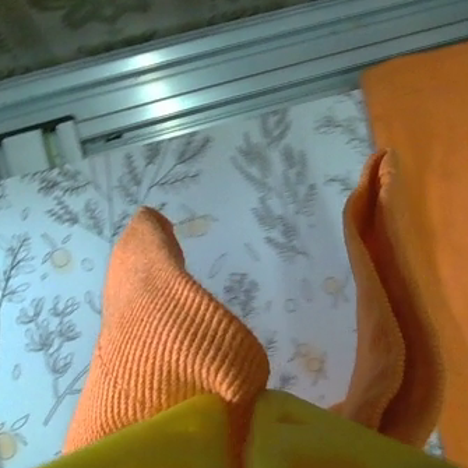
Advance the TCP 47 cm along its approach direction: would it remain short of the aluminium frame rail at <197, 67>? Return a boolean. False
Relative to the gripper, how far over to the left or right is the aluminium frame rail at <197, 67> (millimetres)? 21 mm left.
